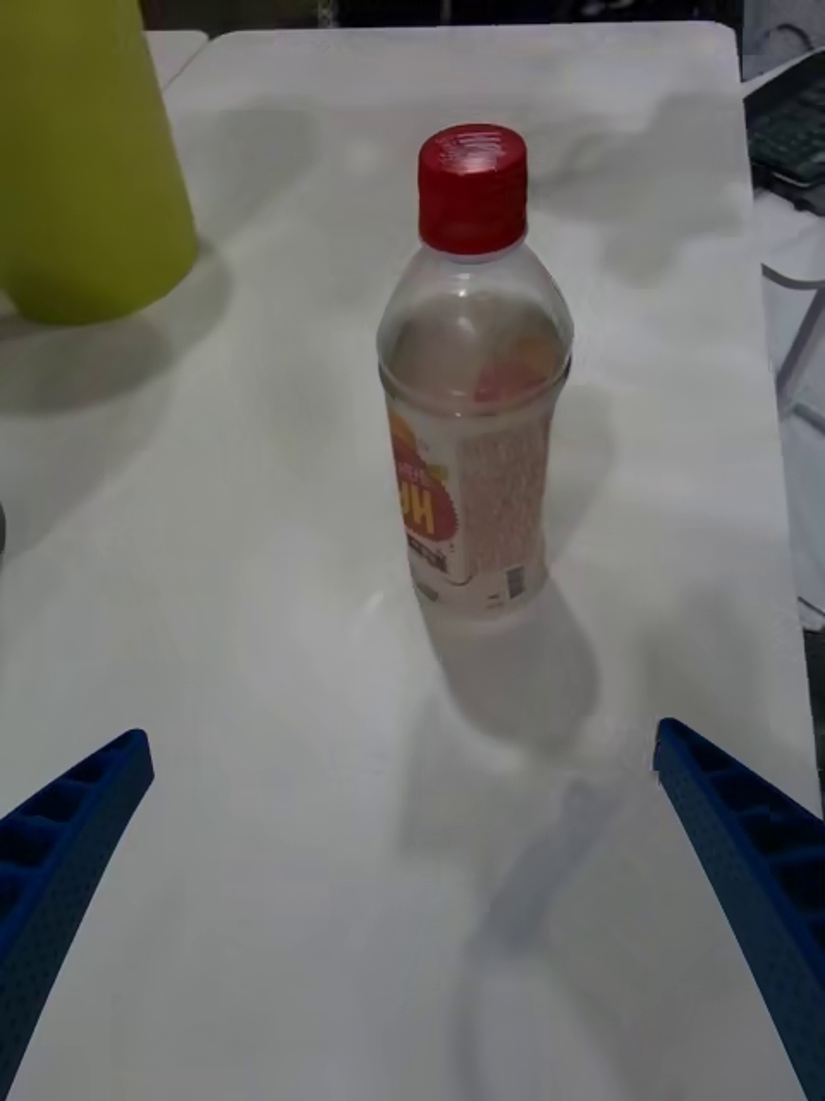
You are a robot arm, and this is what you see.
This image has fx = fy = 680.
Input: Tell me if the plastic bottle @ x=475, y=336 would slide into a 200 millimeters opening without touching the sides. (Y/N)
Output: Y.
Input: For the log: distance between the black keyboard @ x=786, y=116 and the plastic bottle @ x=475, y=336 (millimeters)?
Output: Around 948 millimeters.
